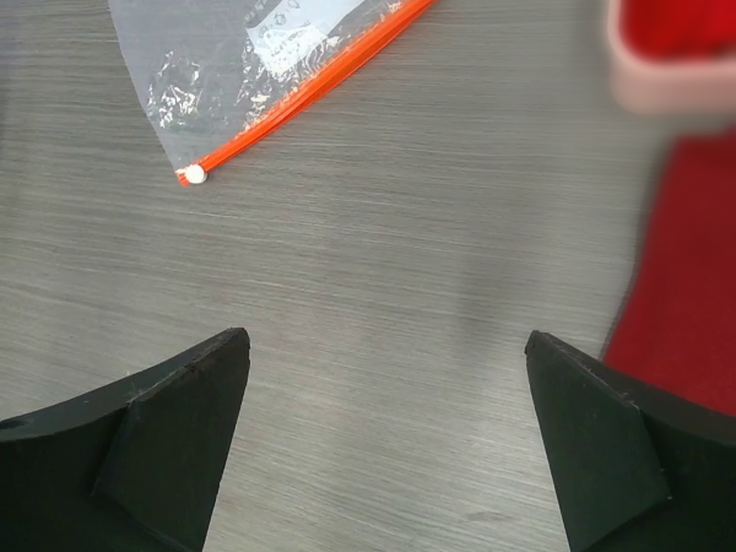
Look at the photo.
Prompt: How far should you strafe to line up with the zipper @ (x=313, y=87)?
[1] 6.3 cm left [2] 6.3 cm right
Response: [1]

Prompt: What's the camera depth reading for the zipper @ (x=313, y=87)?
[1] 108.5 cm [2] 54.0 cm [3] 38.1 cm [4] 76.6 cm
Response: [3]

